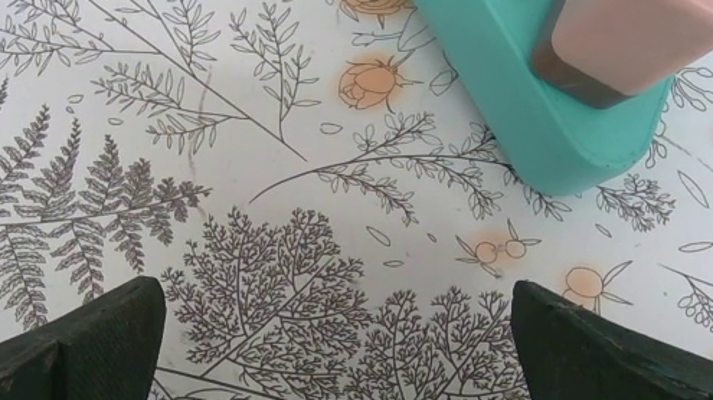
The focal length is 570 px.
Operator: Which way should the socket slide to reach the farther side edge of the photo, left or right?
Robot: left
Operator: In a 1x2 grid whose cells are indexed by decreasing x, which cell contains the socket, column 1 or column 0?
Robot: column 0
